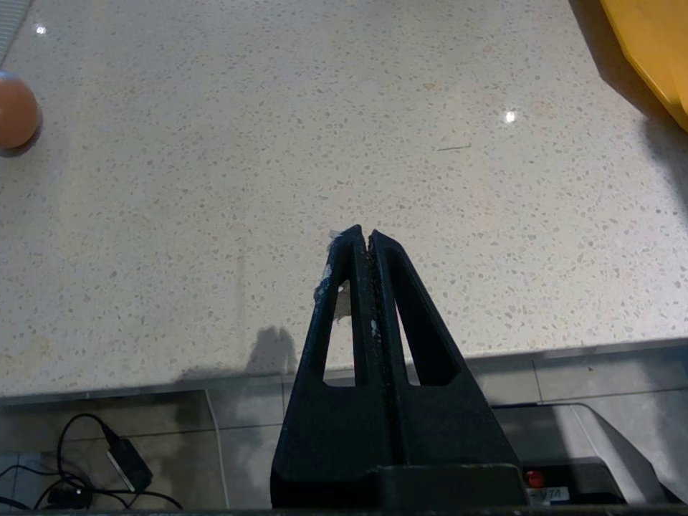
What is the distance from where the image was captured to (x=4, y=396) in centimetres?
28.0

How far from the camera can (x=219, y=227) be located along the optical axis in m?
0.323

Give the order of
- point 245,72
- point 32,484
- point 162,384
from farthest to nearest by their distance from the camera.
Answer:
point 32,484
point 245,72
point 162,384

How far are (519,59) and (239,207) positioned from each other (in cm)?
26.3

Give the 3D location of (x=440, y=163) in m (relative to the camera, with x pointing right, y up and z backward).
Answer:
(0.071, 0.071, -0.346)

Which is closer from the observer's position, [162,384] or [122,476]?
[162,384]

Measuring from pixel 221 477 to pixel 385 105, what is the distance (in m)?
0.973

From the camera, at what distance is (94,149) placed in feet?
1.135

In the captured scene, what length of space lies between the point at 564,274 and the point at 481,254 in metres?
0.056

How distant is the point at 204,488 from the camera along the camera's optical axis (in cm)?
102.8

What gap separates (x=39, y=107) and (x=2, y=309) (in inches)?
6.63

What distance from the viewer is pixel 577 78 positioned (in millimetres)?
380

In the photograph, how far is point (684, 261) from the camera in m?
0.318

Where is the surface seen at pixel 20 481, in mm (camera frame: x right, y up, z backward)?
(-727, -502, -982)

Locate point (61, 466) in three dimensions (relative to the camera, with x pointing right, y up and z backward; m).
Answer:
(-0.652, -0.481, -1.016)

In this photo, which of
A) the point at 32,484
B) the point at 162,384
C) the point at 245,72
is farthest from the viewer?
the point at 32,484

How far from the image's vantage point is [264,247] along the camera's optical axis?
1.041 ft

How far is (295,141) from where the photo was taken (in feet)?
1.153

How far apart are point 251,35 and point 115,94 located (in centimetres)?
12.4

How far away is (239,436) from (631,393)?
0.936 metres

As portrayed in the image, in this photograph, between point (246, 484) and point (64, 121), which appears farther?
point (246, 484)

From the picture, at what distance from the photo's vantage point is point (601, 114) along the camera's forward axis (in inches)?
14.41
